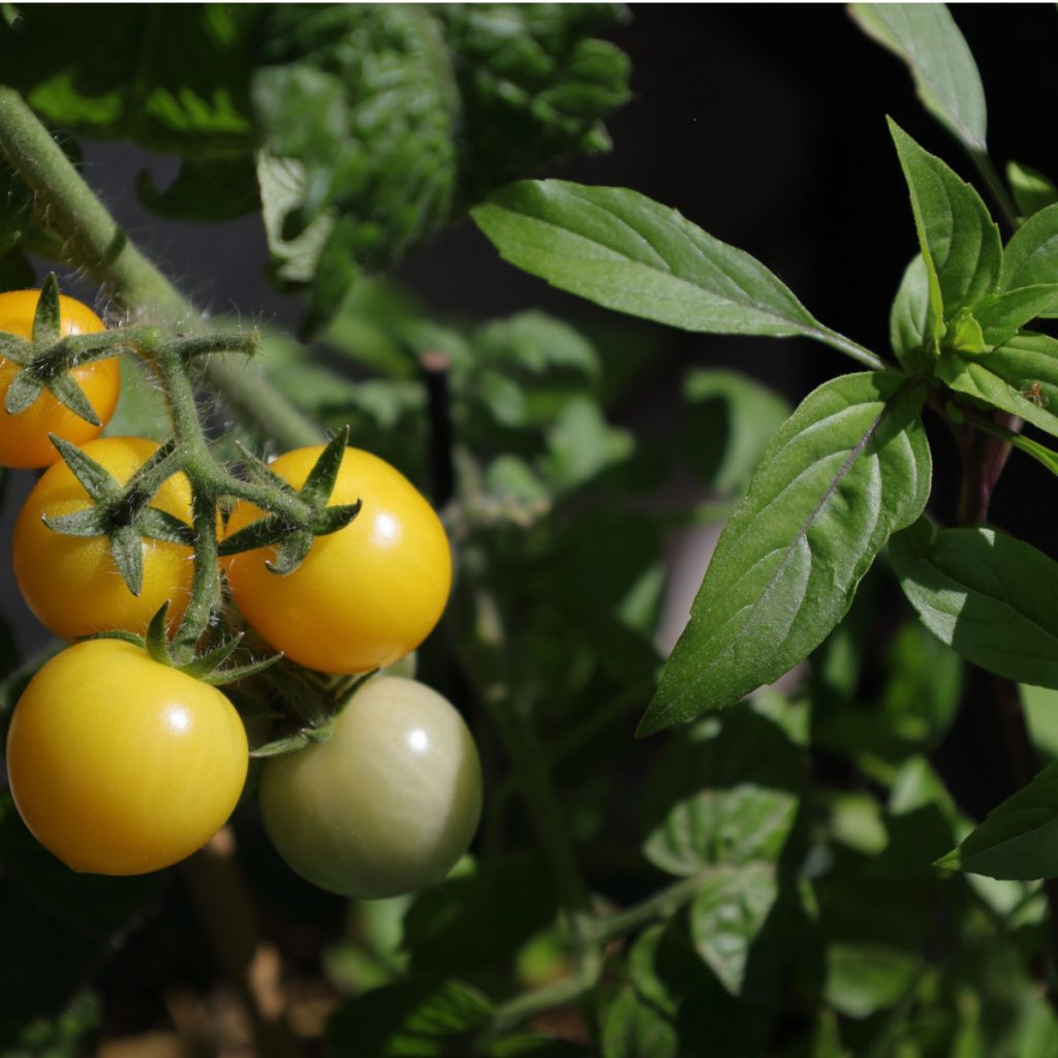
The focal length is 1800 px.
the ripe yellow tomato at column 350, row 572 how wide
Use a full sentence. The physical width of the ripe yellow tomato at column 350, row 572 comes out to 2.7 centimetres.
the green unripe tomato at column 377, row 795 how wide
Use a full sentence. The physical width of the green unripe tomato at column 377, row 795 comes out to 2.8 centimetres.
What is the real-world size of the green calyx at column 195, row 663 at its longest? Use a full sentence. Measured end to end, the green calyx at column 195, row 663 is approximately 2.1 centimetres.
